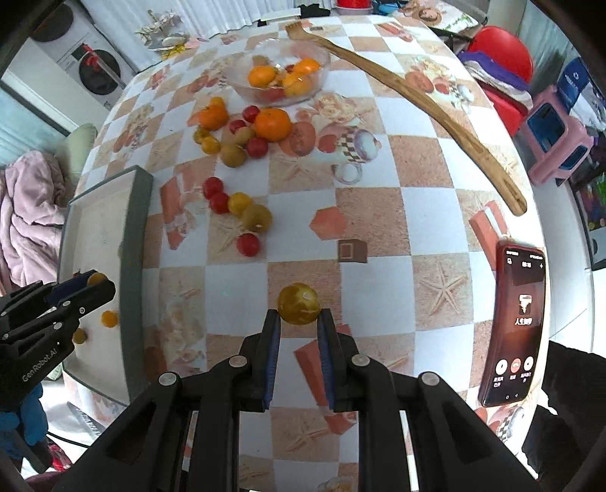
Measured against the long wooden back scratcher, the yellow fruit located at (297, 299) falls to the left in the image.
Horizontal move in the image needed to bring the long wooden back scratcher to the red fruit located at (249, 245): left.
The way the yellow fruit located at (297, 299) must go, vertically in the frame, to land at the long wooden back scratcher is up.
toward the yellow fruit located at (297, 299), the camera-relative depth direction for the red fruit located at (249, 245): closer
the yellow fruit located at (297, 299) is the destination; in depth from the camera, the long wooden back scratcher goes closer
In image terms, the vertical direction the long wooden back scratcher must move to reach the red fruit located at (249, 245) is down.
